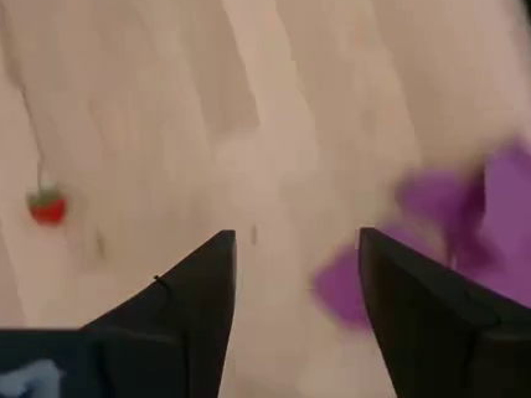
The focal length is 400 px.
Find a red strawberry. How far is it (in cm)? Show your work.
Position in the image: (45, 200)
Endpoints: (29, 206), (66, 206)
Apparent size = 66 - 29 = 37 px
Actual size ≈ 2.9 cm
Depth = focal length · actual size / apparent size = 400 · 2.9 / 37 = 31.4 cm
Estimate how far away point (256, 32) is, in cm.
37.5
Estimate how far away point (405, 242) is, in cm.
36.9
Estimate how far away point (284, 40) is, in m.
0.378
